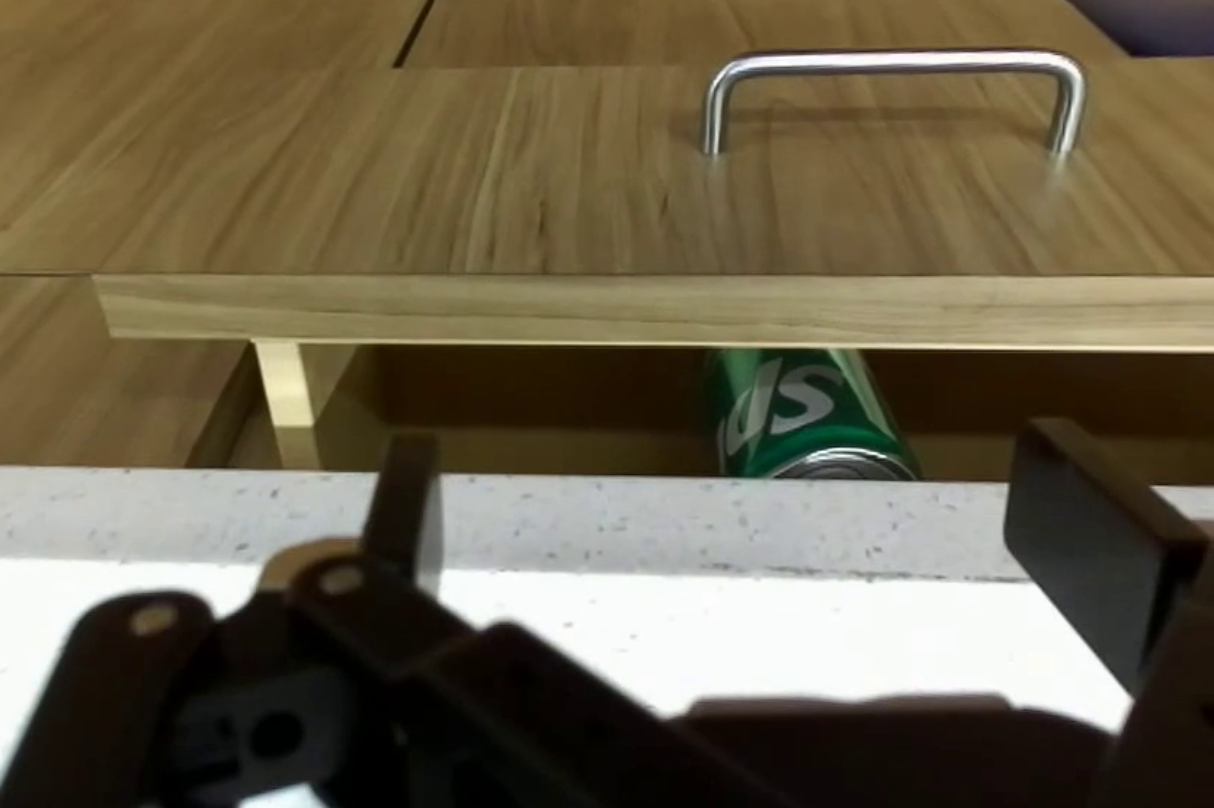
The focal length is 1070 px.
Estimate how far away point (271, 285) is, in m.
0.288
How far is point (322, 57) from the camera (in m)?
0.668
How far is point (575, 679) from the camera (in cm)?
9.3
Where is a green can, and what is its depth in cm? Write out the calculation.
Position in the image: (803, 425)
Edge pixels: (707, 414), (889, 414)
Size in pixels = 889 - 707 = 182 px
Real size: about 6.3 cm
Depth = focal length * real size / size in pixels = 1070 * 6.3 / 182 = 37.0 cm
